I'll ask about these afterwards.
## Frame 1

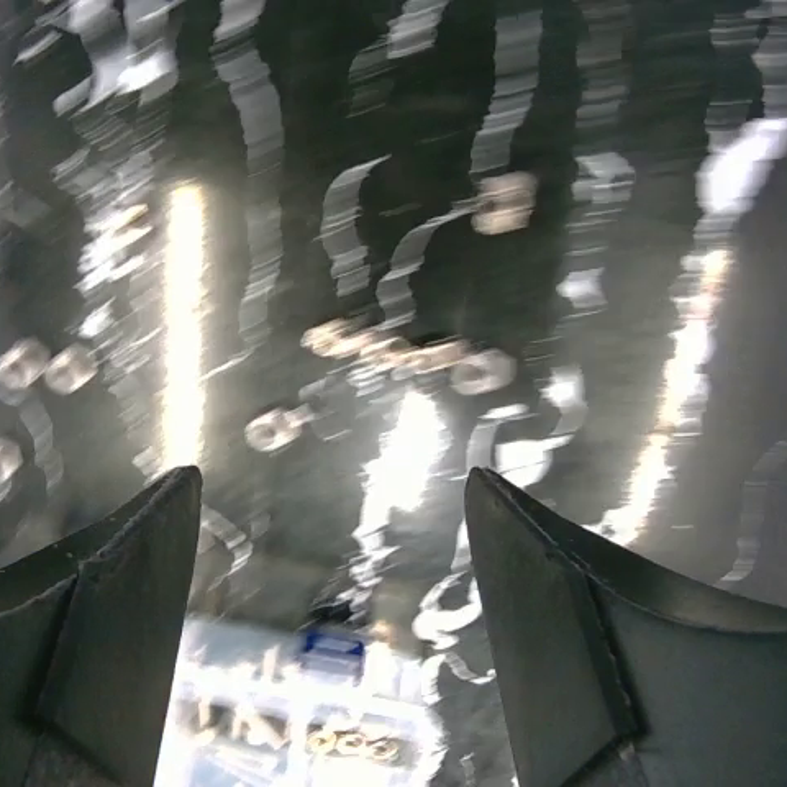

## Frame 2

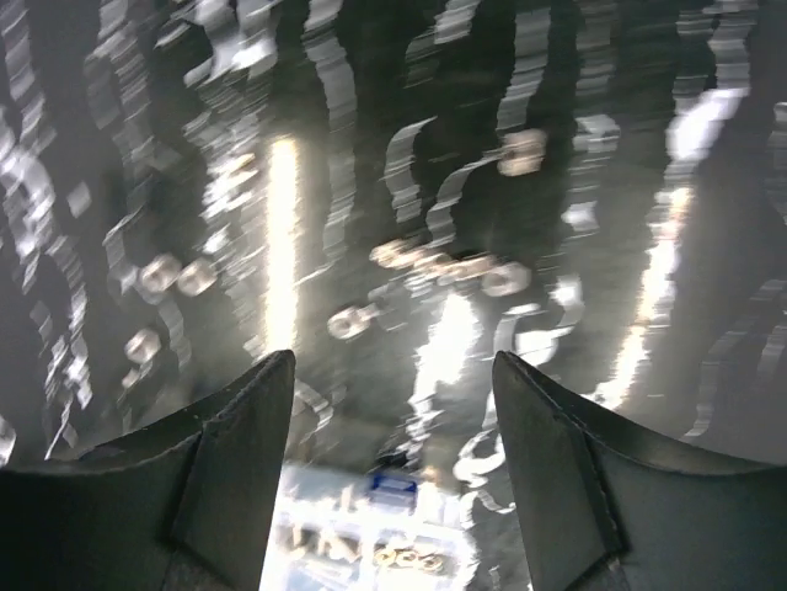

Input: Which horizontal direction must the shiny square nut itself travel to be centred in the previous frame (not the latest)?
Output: right
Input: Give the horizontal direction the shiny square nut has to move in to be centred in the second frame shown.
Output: right
